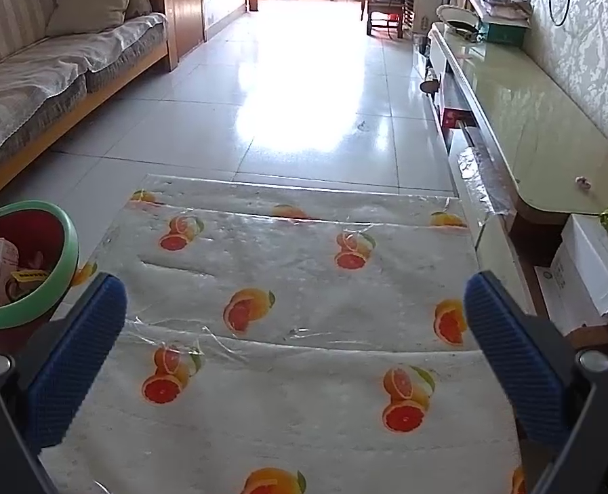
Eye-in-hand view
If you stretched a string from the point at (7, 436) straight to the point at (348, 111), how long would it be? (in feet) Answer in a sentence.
I get 6.5 ft.

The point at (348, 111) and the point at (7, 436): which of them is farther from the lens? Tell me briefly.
The point at (348, 111).

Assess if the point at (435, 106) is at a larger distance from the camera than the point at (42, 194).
yes

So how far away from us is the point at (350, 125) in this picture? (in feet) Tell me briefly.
Roughly 5.9 ft from the viewpoint.

